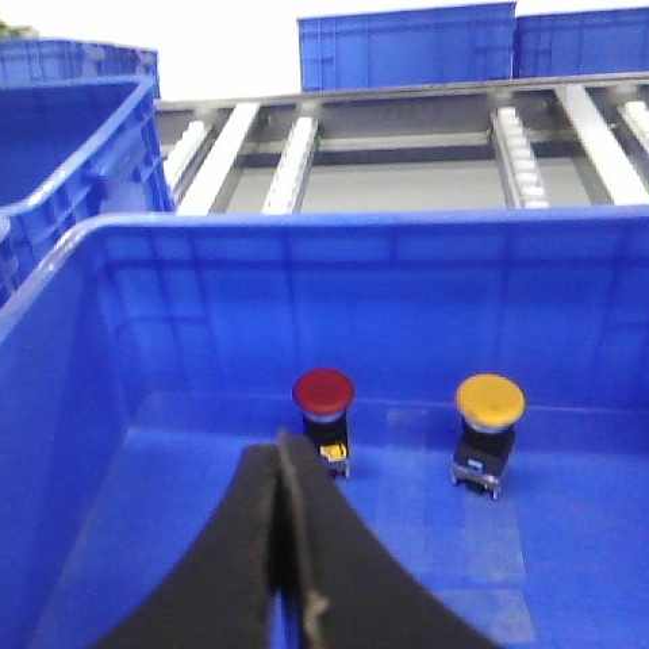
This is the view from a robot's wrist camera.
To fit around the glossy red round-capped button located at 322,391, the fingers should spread 3.9 centimetres.
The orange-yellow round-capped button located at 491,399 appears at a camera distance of 39.5 centimetres.
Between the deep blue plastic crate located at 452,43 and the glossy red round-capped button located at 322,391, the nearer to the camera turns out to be the glossy red round-capped button.
